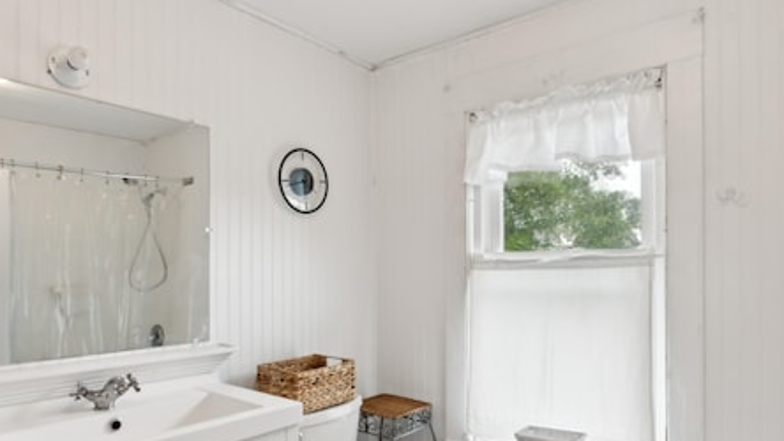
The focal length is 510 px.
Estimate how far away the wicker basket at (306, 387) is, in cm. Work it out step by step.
Edge pixels: (255, 388), (356, 370)
Real size: about 39.0 cm
Size in the image = sqrt((356 - 255)^2 + (388 - 370)^2) = 103 px
Distance from the camera = focal length * real size / size in the image = 510 * 39.0 / 103 = 193.1 cm
